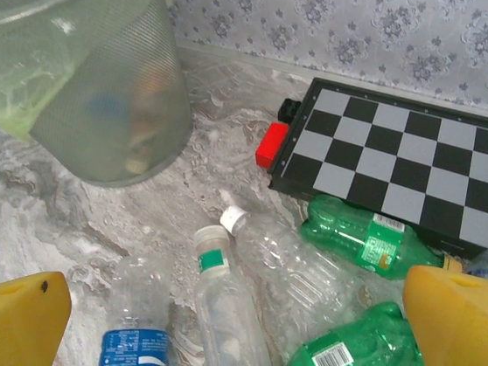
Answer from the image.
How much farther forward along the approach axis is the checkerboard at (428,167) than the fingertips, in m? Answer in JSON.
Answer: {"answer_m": 0.289}
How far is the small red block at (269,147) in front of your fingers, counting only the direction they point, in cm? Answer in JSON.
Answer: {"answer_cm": 35.2}
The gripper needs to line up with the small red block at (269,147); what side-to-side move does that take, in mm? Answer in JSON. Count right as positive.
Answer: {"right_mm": 50}
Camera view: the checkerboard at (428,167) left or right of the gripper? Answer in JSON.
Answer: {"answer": "right"}
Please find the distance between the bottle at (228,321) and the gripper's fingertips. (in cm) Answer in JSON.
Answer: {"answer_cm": 31.5}
